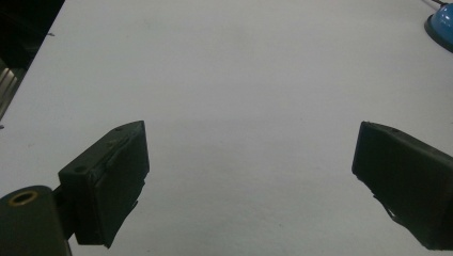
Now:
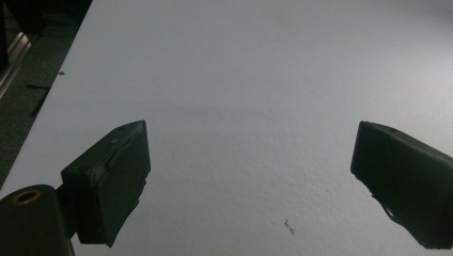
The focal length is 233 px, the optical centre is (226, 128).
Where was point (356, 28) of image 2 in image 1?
[317, 38]
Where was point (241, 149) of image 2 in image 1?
[189, 188]
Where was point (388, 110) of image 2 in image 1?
[349, 123]
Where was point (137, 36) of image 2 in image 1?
[86, 76]
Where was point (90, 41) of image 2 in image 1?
[36, 87]
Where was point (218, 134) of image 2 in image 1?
[165, 174]
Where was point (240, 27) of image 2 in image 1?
[196, 52]
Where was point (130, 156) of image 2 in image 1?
on the gripper
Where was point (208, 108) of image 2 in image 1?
[156, 146]
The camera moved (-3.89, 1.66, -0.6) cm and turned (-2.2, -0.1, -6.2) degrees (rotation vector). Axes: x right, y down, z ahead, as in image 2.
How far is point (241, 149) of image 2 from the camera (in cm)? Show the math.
Same point in image 1: (189, 188)
Lens distortion: small
With the camera's turn undone = (189, 188) rotated by (2.2, 0.1, 6.2) degrees = (184, 174)
Parallax in x = 184 - 241 = -57 px
Pixels from centre = 184 - 226 = -42 px
Depth = (focal length * move right - pixels from centre * move ahead) / parallax = (233 * (-3.89) - (-42) * (-0.6)) / (-57) = (-906.37 - 25.2) / (-57) = -931.57 / (-57) = 16.3 cm
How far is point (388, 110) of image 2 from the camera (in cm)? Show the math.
Same point in image 1: (349, 123)
Lens distortion: small
With the camera's turn undone = (349, 123) rotated by (2.2, 0.1, 6.2) degrees = (350, 127)
Parallax in x = 350 - 388 = -38 px
Pixels from centre = 350 - 226 = 124 px
Depth = (focal length * move right - pixels from centre * move ahead) / parallax = (233 * (-3.89) - 124 * (-0.6)) / (-38) = (-906.37 - (-74.4)) / (-38) = -831.97 / (-38) = 21.9 cm
